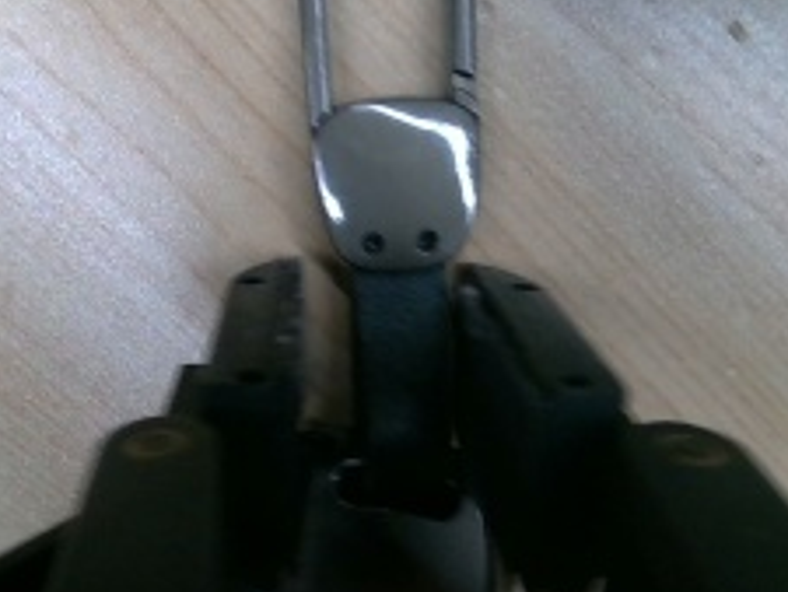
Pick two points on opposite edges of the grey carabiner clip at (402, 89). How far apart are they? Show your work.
Physical span ≈ 2.1 cm
Edges: (310, 96), (471, 85)
Span in the image = √((471 − 310)² + (96 − 85)²) = 161 px
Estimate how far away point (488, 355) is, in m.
0.080
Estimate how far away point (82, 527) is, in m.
0.060
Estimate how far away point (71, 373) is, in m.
0.112
